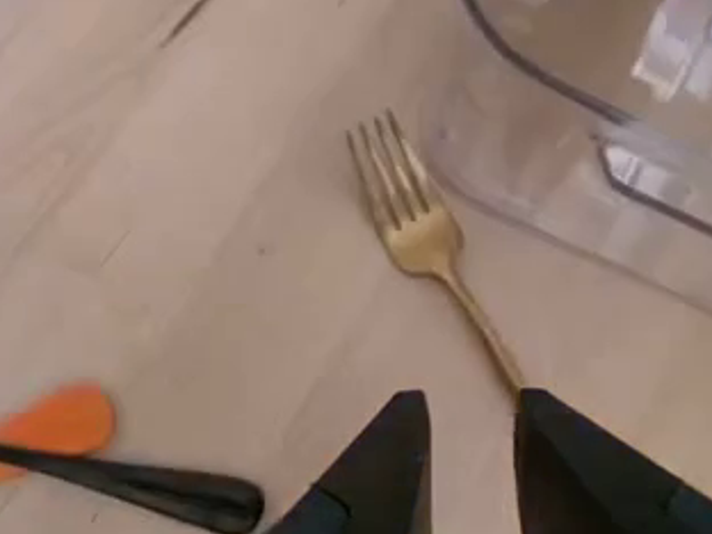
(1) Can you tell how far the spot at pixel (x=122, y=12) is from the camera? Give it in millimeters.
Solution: 245
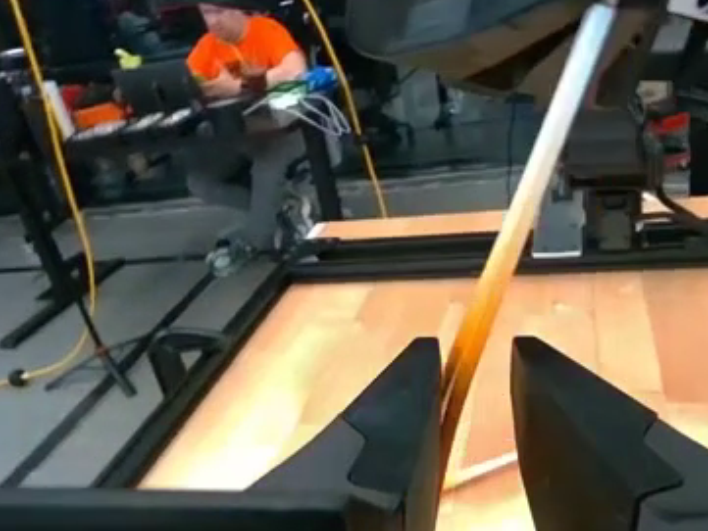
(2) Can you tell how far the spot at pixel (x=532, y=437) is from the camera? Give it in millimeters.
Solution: 88
